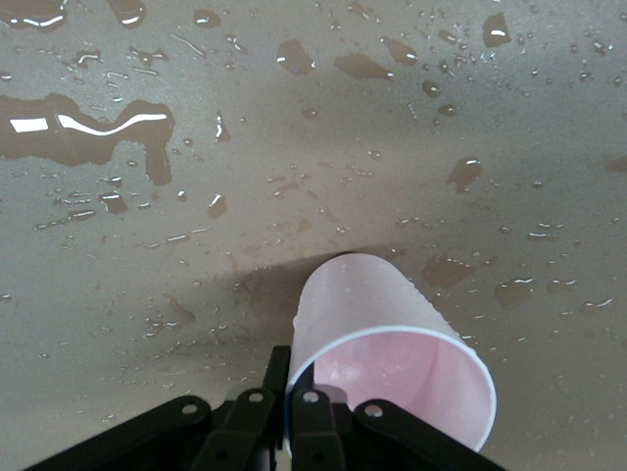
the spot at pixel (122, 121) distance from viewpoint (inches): 6.8
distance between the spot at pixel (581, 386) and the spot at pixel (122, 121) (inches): 12.0
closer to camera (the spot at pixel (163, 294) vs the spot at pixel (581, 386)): spot at pixel (163, 294)
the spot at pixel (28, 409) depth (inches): 8.8
